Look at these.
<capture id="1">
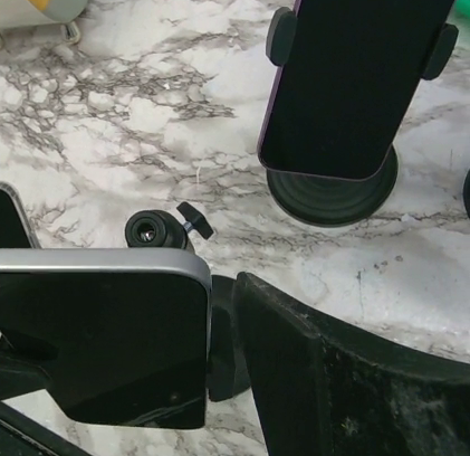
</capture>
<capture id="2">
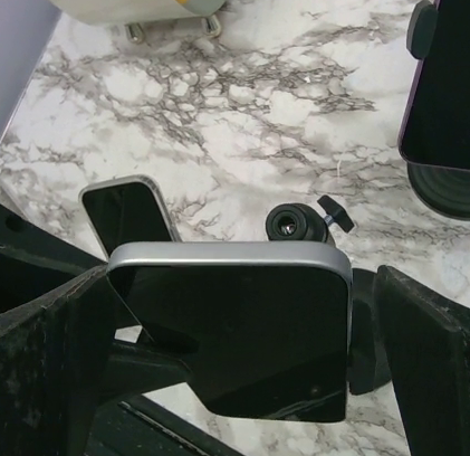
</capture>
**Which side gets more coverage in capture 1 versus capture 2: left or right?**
right

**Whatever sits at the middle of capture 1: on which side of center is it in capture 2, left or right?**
right

